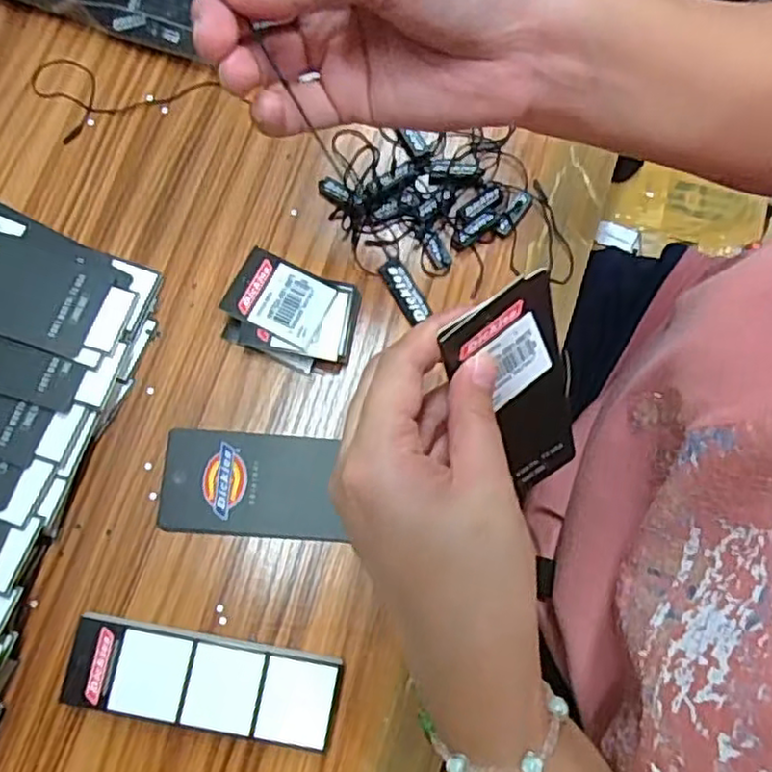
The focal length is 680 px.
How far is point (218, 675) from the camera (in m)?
0.300
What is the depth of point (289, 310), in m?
0.338
